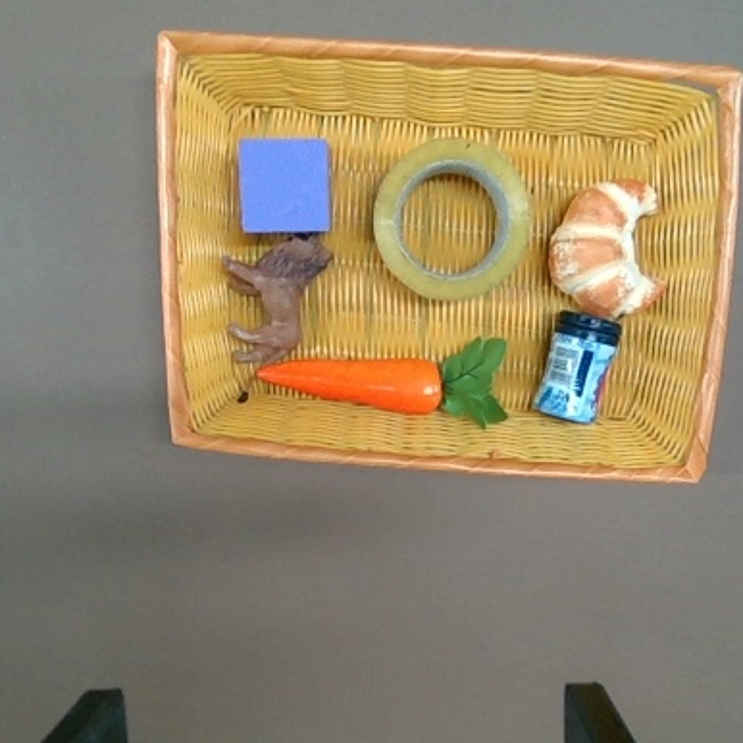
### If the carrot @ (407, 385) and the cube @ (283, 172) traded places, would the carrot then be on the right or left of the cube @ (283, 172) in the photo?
left

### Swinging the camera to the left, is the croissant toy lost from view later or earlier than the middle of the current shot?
earlier

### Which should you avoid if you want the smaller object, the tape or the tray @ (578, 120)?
the tray

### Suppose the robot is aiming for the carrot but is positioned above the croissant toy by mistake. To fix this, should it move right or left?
left

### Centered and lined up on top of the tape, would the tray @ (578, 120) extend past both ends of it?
yes

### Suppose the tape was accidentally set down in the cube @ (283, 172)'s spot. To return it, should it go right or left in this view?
right

